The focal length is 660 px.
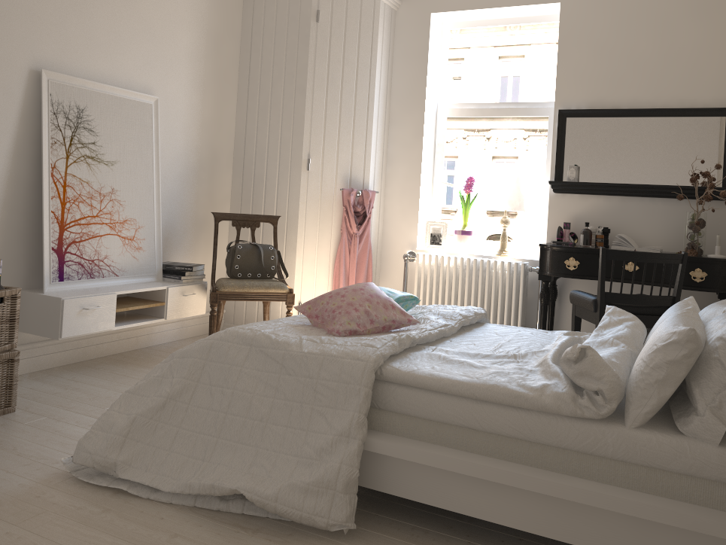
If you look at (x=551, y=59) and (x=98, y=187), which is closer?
(x=98, y=187)

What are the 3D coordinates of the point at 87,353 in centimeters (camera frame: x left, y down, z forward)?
(160, 47, 391)

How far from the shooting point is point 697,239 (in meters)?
3.93

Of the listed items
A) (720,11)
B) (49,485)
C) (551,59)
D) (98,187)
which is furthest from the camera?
(551,59)

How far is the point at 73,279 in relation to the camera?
11.8ft

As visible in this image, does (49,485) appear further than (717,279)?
No

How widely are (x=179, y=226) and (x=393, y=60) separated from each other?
2046 mm

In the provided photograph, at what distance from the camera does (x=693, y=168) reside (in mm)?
4142

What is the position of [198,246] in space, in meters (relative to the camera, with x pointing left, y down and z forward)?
(1.16, -0.18, 4.69)

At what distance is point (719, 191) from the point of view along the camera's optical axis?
405cm

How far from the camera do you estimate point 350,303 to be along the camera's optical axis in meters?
2.57

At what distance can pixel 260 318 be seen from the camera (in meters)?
4.89

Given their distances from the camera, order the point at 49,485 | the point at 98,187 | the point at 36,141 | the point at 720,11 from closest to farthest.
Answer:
the point at 49,485, the point at 36,141, the point at 98,187, the point at 720,11

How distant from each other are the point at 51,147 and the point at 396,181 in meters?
2.49

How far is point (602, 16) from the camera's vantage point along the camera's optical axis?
14.1 ft

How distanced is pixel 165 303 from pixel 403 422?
2274 mm

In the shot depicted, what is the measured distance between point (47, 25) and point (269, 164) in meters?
1.79

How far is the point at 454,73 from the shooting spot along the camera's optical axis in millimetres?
5078

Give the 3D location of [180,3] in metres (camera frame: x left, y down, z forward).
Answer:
(1.21, -1.78, 4.23)

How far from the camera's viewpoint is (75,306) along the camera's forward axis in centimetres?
339

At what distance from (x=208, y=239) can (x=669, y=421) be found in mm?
3509

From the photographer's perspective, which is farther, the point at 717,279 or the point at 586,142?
the point at 586,142

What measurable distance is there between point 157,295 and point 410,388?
91.6 inches
